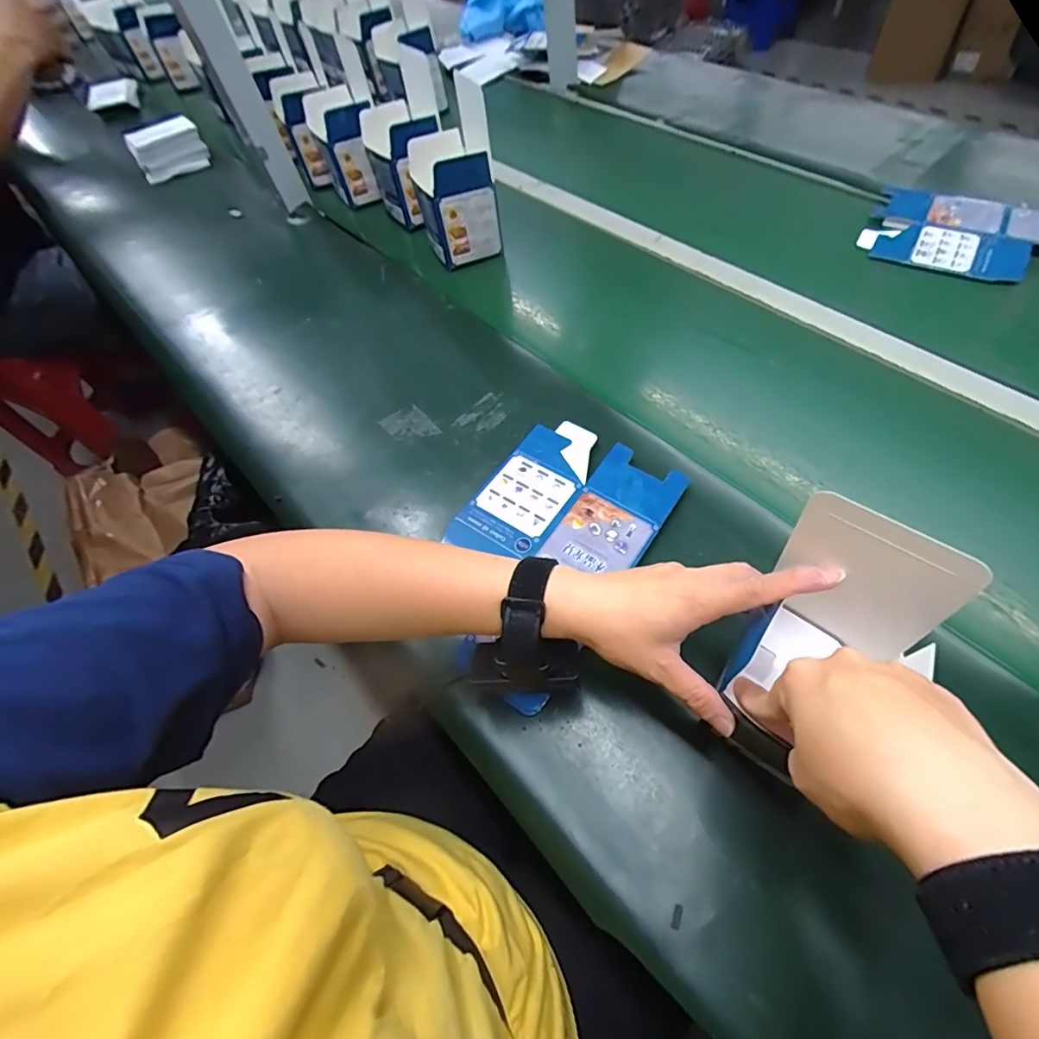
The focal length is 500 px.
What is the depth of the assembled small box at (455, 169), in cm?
65.6
